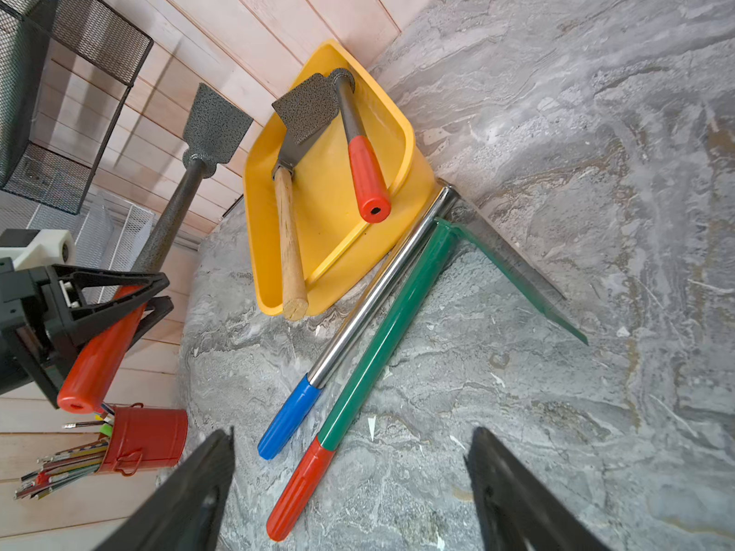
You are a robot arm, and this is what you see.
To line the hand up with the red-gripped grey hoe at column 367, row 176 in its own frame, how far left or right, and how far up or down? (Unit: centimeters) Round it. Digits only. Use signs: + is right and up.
[1, 4]
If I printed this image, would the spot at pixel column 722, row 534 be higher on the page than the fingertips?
no
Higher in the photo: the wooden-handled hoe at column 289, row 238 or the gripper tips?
the wooden-handled hoe at column 289, row 238
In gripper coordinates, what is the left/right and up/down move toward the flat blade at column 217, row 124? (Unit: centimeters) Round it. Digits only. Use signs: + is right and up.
[-19, 7]
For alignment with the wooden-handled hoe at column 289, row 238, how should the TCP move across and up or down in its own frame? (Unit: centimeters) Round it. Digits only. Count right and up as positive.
[-8, -4]
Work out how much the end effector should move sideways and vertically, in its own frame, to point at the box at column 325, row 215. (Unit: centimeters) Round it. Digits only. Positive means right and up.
[-4, -4]
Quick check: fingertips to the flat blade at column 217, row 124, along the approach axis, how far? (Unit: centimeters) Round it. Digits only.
40
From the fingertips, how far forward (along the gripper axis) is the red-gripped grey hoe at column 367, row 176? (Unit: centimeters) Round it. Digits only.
19
